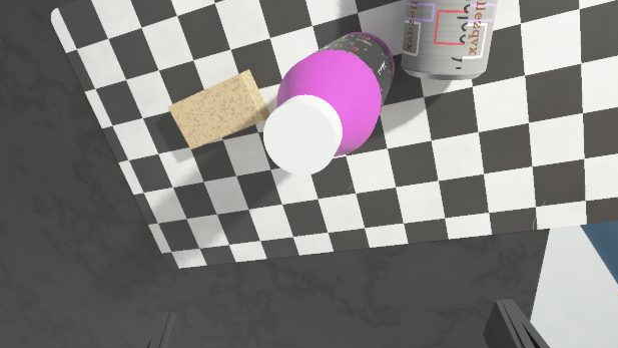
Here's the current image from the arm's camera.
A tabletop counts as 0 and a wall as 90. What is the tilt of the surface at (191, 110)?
~0 degrees
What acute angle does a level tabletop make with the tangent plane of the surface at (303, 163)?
~0 degrees
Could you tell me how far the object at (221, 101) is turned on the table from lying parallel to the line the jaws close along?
~23 degrees
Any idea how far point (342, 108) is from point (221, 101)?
~7 inches
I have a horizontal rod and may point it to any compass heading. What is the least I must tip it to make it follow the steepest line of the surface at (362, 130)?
~68 degrees
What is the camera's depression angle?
~62 degrees
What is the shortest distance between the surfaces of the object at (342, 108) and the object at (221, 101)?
~2 inches
